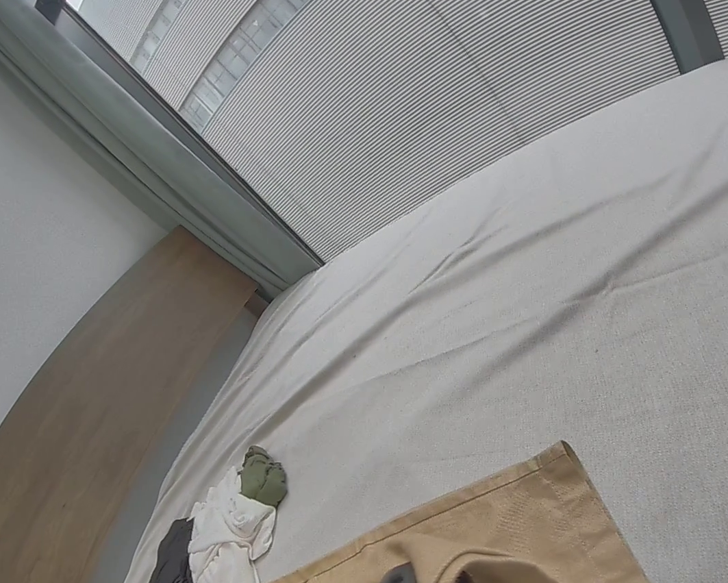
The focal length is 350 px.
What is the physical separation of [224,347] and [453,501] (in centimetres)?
114.6

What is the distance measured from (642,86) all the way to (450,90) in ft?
1.669

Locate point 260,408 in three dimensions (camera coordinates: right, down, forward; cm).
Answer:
(-22.1, 23.3, 71.0)

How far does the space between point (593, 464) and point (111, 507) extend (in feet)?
3.595

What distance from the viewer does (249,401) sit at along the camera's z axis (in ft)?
2.604

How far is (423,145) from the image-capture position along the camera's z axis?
104.3cm

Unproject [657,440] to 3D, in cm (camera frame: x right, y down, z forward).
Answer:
(19.4, 9.0, 17.1)

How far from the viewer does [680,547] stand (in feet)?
0.371

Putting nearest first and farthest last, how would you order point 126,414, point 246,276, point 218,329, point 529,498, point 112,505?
point 529,498 → point 112,505 → point 126,414 → point 218,329 → point 246,276

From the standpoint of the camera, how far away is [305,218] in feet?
4.326

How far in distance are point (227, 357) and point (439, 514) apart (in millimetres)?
1123

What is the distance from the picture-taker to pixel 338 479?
0.381 meters

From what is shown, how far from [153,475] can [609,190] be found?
122.5 cm

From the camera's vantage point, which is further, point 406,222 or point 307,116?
point 307,116

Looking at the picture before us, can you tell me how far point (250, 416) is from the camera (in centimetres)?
72.3

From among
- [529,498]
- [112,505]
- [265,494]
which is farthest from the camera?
[112,505]

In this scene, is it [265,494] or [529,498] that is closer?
[529,498]

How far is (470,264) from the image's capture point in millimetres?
531

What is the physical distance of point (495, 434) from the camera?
0.275 metres

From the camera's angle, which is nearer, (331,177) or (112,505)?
(112,505)

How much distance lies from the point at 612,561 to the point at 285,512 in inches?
15.79

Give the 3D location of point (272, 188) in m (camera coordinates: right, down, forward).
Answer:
(-0.326, -0.370, 1.293)

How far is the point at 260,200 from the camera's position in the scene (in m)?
1.332
